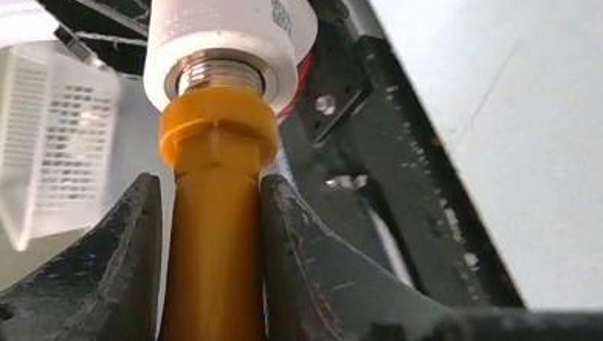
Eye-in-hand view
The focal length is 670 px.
Does the spot at pixel (360, 3) appear deeper in the image than the spot at pixel (546, 62)?
A. Yes B. No
Answer: A
Does the spot at pixel (149, 289) appear deeper in the image than the spot at pixel (506, 220)?
A. Yes B. No
Answer: B
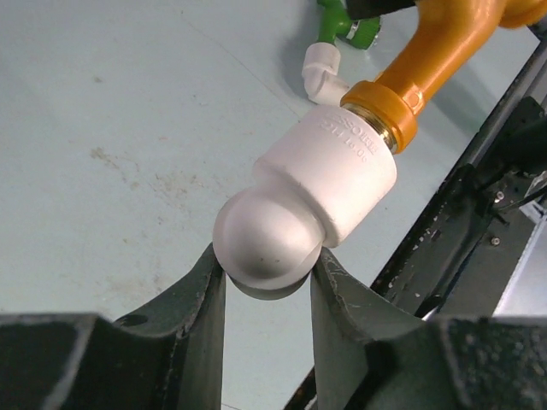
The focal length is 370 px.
Does the spot at pixel (186, 234) appear deeper in the image than the spot at pixel (508, 218)?
A. Yes B. No
Answer: B
Does the spot at pixel (183, 391) appear deeper in the image than the spot at pixel (212, 86)?
A. Yes B. No
Answer: B
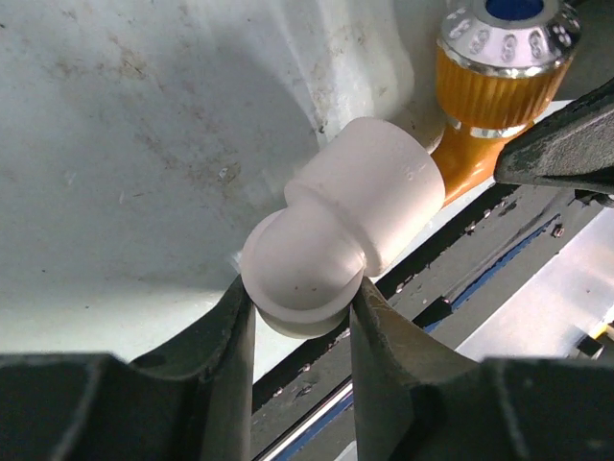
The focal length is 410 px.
Does the spot at pixel (474, 260) appear deeper in the image than the spot at pixel (207, 181)?
A. No B. Yes
Answer: B
Does the spot at pixel (543, 284) appear deeper in the image than the spot at pixel (78, 384)?
A. No B. Yes
Answer: B
